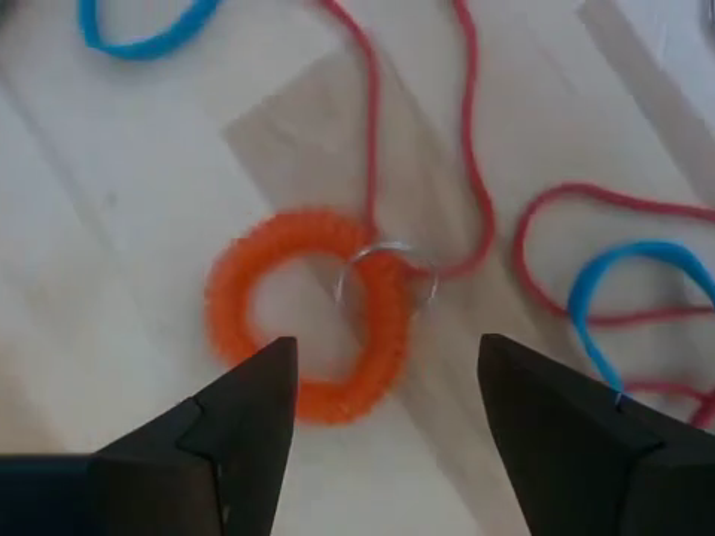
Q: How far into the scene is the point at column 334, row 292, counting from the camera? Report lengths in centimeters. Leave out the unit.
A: 12.6
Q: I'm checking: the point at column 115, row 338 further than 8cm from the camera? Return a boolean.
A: true
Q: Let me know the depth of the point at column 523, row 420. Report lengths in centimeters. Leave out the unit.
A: 8.5
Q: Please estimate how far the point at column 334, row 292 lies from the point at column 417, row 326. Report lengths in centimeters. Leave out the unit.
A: 2.3
